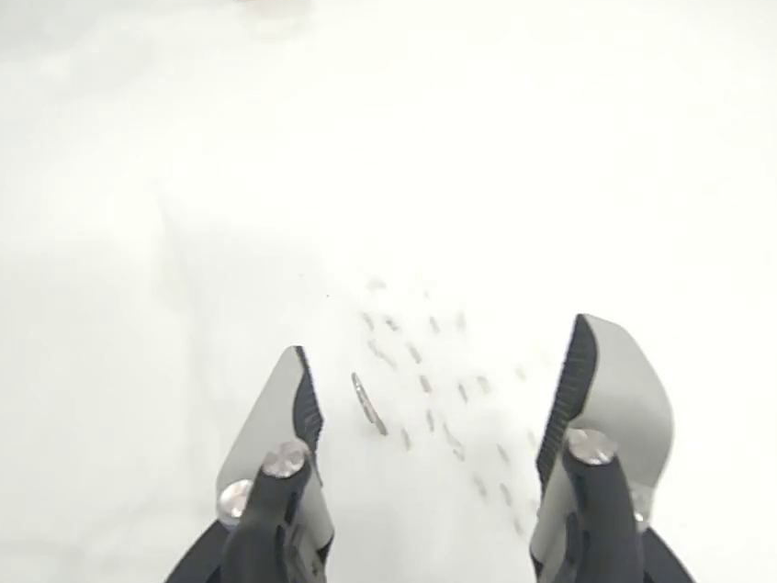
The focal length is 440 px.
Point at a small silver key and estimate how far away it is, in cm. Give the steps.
Pixel: (366, 401)
Edges: (351, 375), (383, 435)
Span in the image = √((383 - 351)² + (435 - 375)²) = 68 px
True span ≈ 2.8 cm
Depth = focal length × true span / span in the image = 440 × 2.8 / 68 = 18.1 cm
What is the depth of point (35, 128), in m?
0.21
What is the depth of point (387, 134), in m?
0.23
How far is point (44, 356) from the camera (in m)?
0.17
